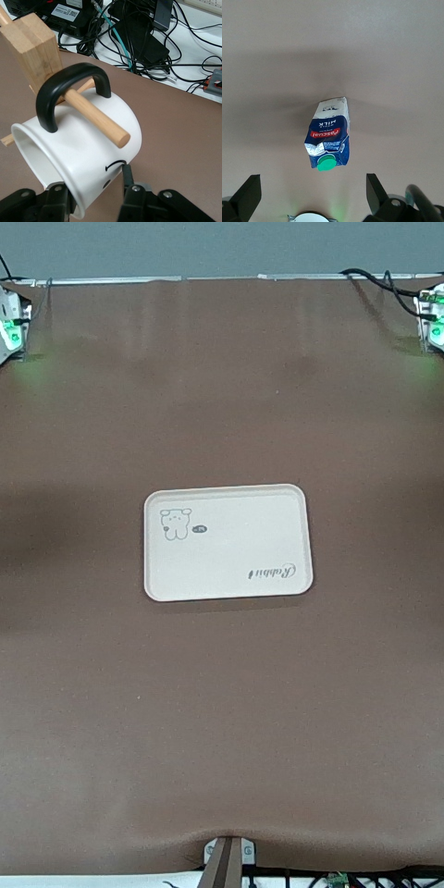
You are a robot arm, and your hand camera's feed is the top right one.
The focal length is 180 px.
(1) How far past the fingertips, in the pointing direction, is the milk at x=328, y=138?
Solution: 6 in
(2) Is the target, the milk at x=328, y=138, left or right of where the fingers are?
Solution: right
